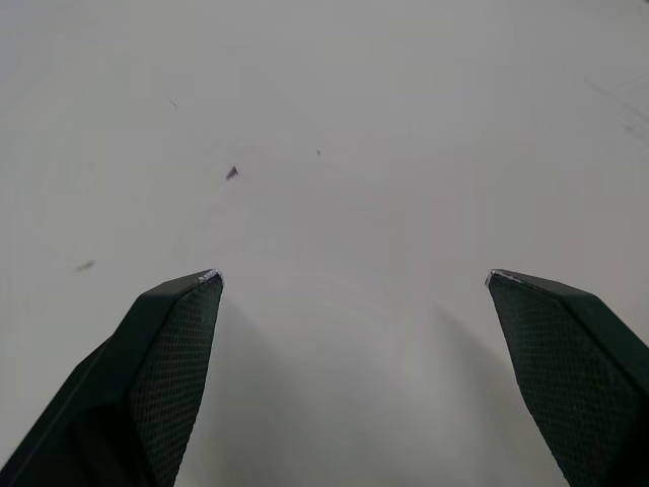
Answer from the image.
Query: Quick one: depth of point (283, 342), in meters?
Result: 0.12
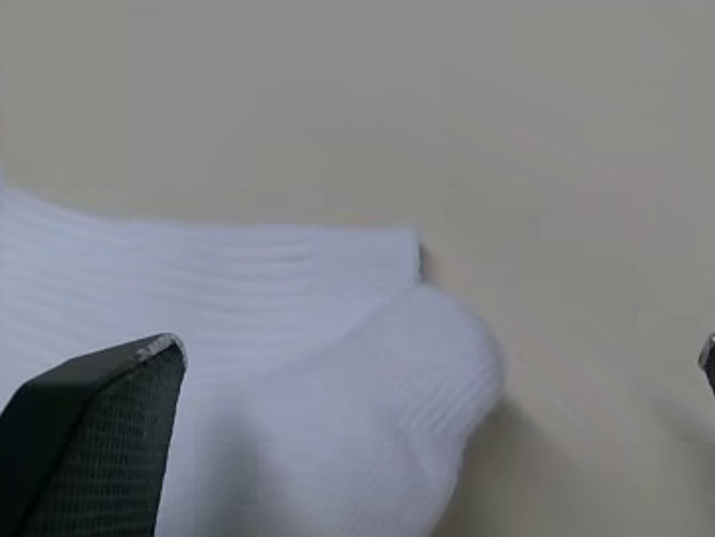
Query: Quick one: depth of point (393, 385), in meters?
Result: 0.13
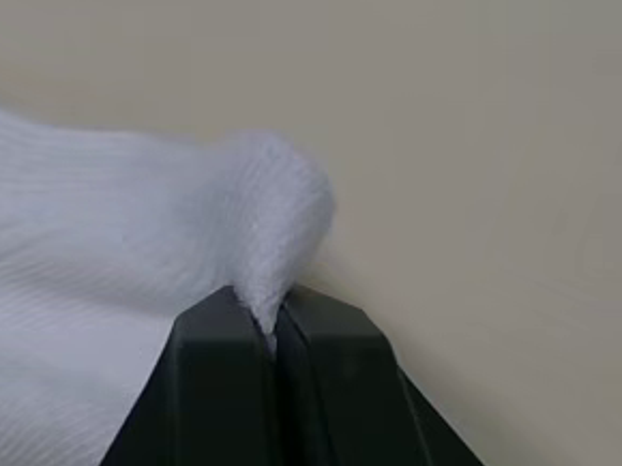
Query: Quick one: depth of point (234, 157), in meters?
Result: 0.10
